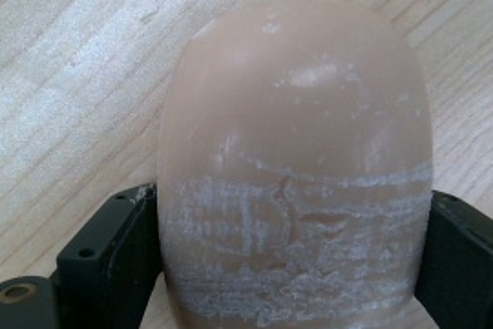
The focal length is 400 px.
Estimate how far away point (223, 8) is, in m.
0.087
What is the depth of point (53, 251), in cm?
10.5
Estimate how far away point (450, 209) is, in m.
0.079
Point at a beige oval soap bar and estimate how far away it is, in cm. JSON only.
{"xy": [296, 167], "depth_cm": 6.6}
